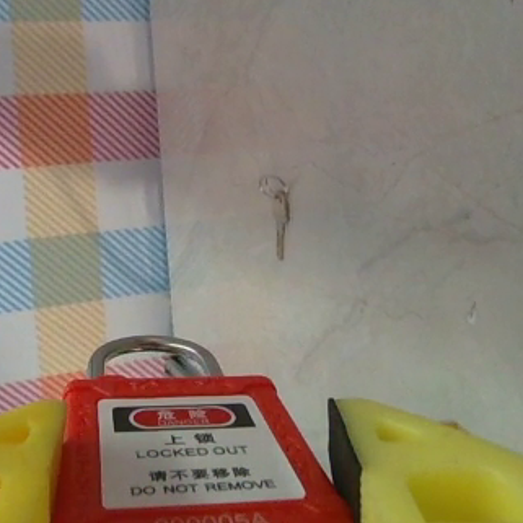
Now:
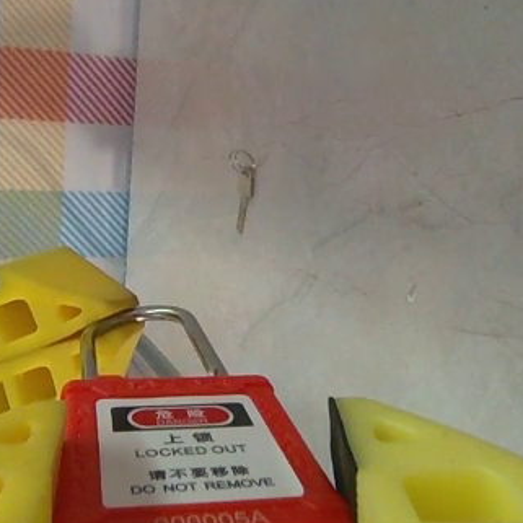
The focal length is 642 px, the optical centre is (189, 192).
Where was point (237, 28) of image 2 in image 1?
[250, 49]
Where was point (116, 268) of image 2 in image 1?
[161, 303]
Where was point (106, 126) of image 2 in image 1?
[134, 161]
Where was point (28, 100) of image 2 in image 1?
[53, 145]
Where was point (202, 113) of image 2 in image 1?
[227, 139]
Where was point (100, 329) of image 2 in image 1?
moved
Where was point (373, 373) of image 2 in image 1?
[441, 402]
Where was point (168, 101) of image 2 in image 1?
[192, 130]
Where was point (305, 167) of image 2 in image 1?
[339, 186]
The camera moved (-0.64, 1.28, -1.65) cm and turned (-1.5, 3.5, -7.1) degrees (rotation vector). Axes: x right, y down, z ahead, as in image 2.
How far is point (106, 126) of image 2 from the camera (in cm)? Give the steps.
In image 1: (134, 161)
Lens distortion: small
With the camera's turn undone = (134, 161) rotated by (1.5, -3.5, 7.1) degrees = (100, 135)
Disparity in y = 135 - 126 = 9 px, too small to triangulate
Depth by eye ≈ 82.6 cm
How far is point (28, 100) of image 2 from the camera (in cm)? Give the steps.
In image 1: (53, 145)
Lens distortion: small
With the camera's turn undone = (53, 145) rotated by (1.5, -3.5, 7.1) degrees = (19, 108)
Disparity in x = 19 - 28 = -9 px, too small to triangulate
Depth by eye ≈ 78.7 cm
